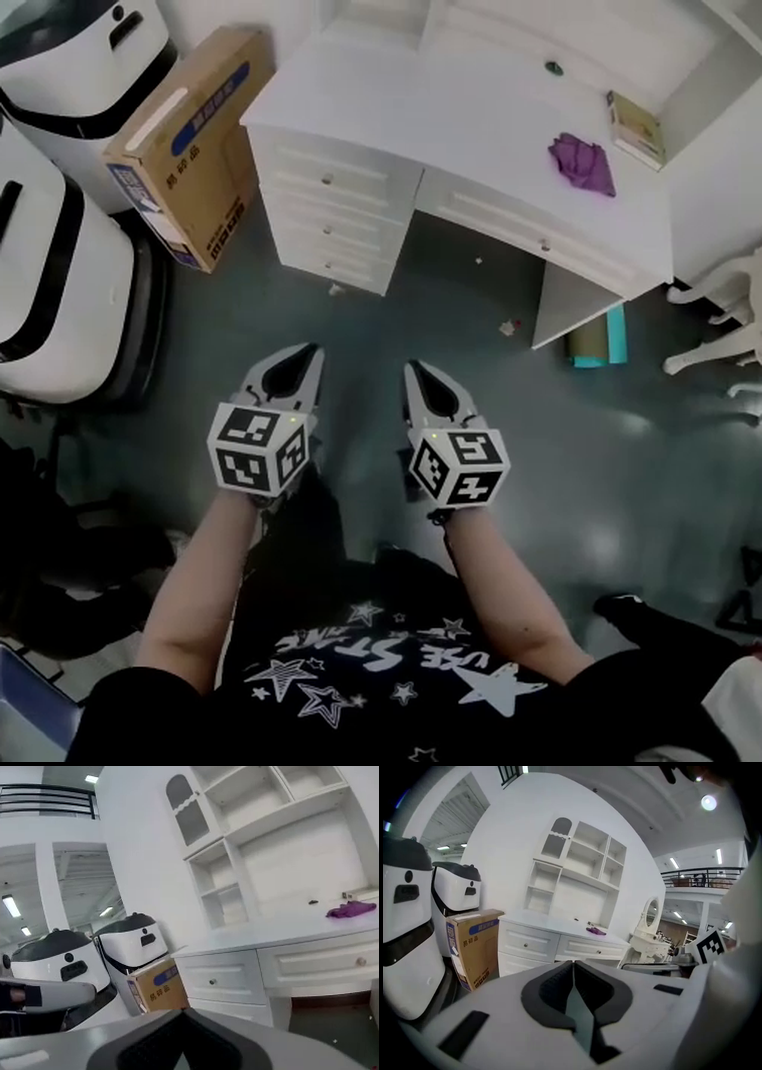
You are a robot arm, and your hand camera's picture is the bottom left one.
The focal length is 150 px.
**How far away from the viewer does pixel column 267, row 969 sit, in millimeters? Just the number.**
430

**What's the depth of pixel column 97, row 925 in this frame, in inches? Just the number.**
178.7

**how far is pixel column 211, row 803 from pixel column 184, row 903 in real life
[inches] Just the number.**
30.3

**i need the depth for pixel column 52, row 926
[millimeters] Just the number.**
1245

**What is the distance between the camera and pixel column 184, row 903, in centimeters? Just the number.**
129.5

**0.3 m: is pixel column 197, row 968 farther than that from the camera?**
Yes

